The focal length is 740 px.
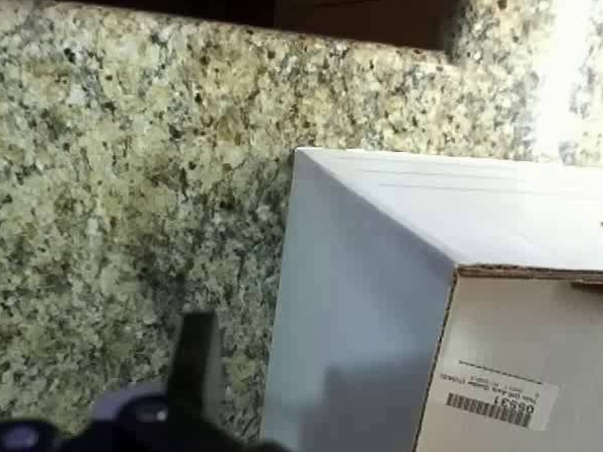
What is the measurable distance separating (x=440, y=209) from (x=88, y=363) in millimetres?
278

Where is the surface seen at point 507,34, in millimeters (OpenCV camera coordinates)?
(146, -136, 542)

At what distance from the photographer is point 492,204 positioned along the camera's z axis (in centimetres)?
38.7

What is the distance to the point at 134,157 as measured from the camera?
48.4 centimetres

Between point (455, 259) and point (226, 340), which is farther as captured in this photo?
point (226, 340)

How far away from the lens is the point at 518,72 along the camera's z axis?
550 millimetres

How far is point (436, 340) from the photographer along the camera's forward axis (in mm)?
269

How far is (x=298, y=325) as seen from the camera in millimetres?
469

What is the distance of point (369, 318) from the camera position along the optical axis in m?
0.345

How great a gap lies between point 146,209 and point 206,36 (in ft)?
0.386

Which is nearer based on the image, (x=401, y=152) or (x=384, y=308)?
(x=384, y=308)

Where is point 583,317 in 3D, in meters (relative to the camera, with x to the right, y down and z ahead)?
(0.133, 0.044, 0.353)

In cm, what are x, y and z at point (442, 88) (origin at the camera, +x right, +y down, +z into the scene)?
(9.9, -9.7, 53.5)

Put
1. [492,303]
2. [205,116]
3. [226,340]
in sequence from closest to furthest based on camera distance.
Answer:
[492,303]
[205,116]
[226,340]

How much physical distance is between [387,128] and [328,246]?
0.144 meters

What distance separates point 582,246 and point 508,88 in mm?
256

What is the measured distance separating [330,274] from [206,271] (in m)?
0.130

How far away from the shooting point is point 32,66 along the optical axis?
45.6 centimetres

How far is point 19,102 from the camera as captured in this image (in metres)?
0.459

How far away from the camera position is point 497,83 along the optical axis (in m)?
0.547

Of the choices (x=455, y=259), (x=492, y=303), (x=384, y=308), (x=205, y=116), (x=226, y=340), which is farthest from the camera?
(x=226, y=340)

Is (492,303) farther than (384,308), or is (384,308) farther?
(492,303)

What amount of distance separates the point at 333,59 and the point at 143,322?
222 millimetres
